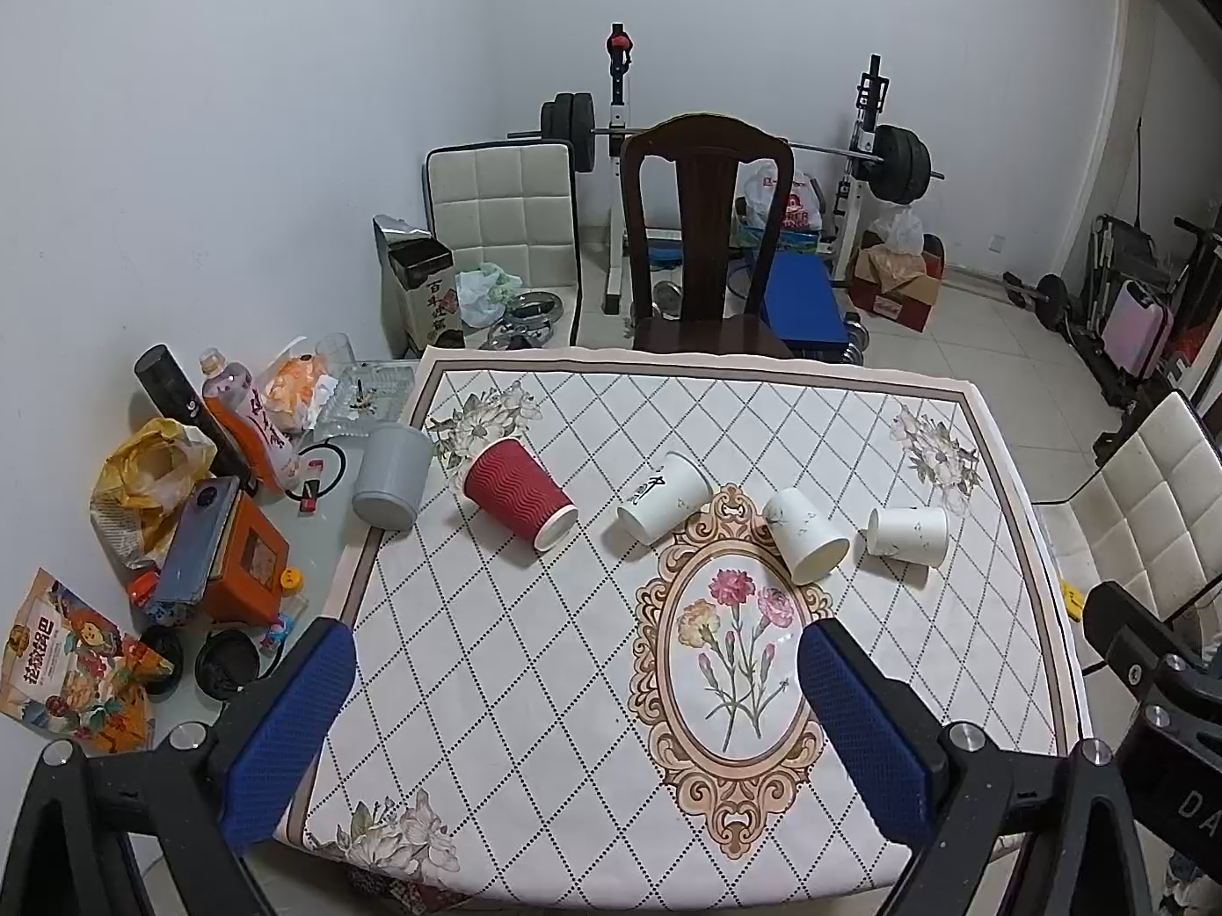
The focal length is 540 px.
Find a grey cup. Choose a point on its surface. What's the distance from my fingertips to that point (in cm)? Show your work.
Where the fingertips would meet: at (571, 604), depth: about 13.1 cm
Grey cup: at (392, 477), depth: about 57.0 cm
Forward = object depth - fingertip depth = 57.0 - 13.1 = 43.9 cm
Right of the fingertips: about -19.7 cm
Down from the fingertips: about -1.9 cm
Distance = sqrt(forward^2 + right^2 + down^2) = sqrt(43.9^2 + (-19.7)^2 + (-1.9)^2) = 48.2 cm
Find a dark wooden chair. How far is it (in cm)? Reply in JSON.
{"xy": [705, 236], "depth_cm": 119.7}
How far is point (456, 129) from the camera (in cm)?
143.4
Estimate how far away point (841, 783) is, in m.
0.395
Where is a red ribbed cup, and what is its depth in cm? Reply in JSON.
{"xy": [518, 491], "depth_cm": 55.3}
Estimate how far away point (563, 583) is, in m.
0.558
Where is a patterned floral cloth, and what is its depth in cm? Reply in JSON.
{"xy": [534, 711], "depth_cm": 47.1}
